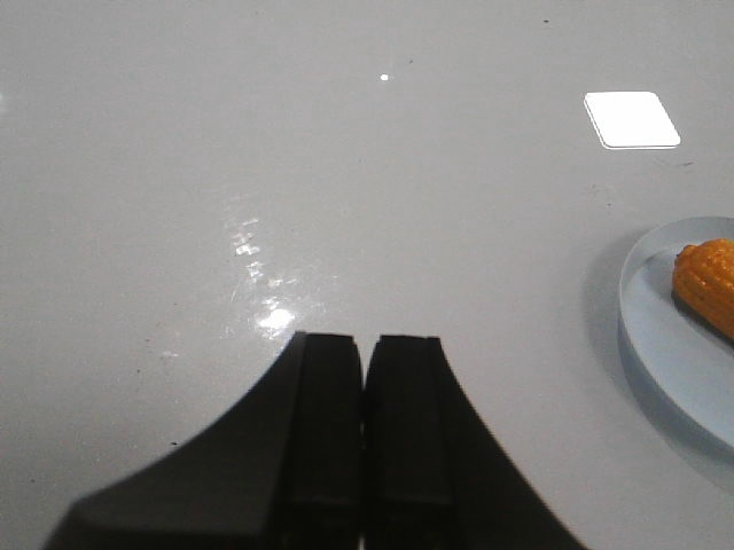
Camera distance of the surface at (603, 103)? I'd estimate 0.516 metres.
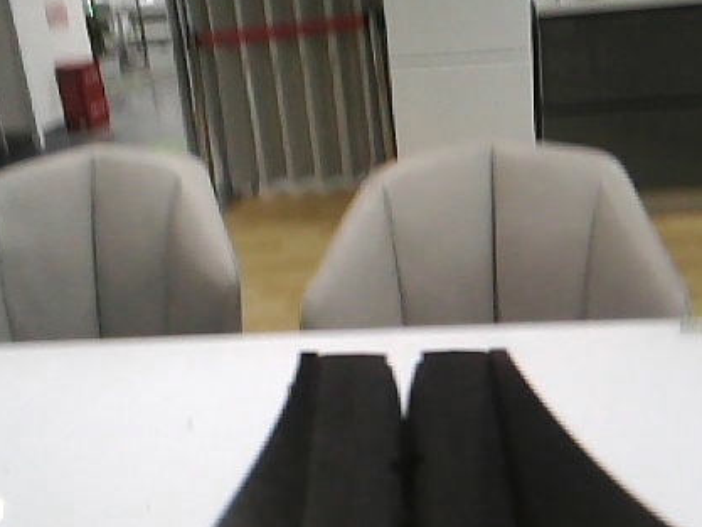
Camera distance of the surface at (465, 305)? I'd estimate 1.123 metres.
